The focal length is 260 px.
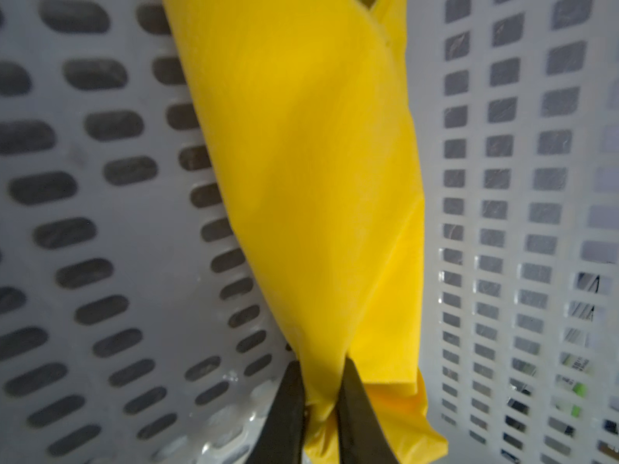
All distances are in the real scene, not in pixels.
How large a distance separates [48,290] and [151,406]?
0.04 metres

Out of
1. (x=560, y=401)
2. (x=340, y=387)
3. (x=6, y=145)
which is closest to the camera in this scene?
(x=6, y=145)

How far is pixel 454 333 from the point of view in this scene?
133mm

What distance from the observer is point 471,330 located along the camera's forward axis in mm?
125

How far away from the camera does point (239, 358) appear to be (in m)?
0.09

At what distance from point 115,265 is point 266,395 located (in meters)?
0.07

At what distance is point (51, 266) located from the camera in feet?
0.20

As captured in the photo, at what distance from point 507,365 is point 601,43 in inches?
4.59

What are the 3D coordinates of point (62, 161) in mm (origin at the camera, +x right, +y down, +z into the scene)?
(-54, -14, 57)

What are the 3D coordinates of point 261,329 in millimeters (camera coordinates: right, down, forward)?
(-17, 33, 94)

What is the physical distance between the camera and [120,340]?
72 mm

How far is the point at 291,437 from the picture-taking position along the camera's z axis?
0.06 metres

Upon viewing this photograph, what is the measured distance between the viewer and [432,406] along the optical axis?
0.16m

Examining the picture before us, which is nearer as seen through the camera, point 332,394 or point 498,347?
point 332,394

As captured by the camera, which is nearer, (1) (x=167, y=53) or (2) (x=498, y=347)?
(1) (x=167, y=53)

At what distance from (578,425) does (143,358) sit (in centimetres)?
16.3

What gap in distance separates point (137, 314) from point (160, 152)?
42mm

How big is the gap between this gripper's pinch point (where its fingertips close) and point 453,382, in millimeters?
99

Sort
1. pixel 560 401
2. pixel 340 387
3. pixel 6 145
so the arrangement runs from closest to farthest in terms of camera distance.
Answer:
1. pixel 6 145
2. pixel 340 387
3. pixel 560 401

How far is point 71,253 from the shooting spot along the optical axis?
63 mm

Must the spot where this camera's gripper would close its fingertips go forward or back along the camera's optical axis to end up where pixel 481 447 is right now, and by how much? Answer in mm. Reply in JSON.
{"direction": "forward", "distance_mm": 52}

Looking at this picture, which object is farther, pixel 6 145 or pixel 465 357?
pixel 465 357

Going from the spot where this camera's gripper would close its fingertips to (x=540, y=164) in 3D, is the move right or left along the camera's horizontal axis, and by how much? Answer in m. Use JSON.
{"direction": "right", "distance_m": 0.070}

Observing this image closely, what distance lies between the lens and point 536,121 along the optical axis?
7.5 centimetres

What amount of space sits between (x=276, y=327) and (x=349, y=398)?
0.115 feet

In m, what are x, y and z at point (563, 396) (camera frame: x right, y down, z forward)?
(0.104, 0.063, 0.105)

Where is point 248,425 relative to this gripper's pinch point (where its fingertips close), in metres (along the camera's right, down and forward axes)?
(-0.024, 0.019, 0.005)
